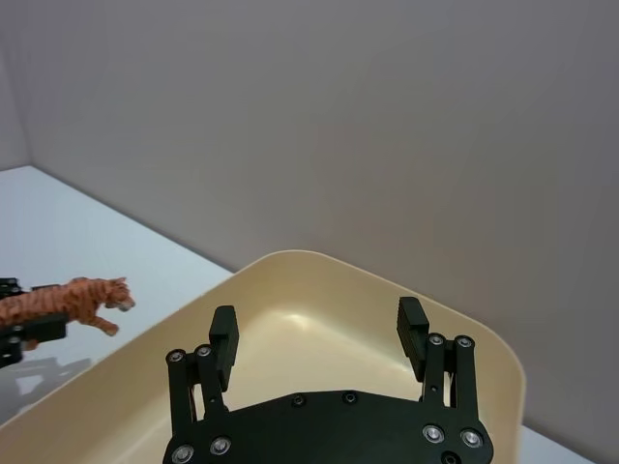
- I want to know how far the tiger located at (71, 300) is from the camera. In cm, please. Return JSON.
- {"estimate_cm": 27.5}
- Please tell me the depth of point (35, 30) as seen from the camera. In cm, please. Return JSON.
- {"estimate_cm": 50.8}
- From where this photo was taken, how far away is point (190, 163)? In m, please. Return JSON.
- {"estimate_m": 0.446}
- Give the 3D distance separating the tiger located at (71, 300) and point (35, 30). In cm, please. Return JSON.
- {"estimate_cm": 44.4}
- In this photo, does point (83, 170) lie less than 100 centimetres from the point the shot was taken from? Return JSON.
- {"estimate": true}
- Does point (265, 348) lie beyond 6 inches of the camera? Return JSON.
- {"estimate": true}
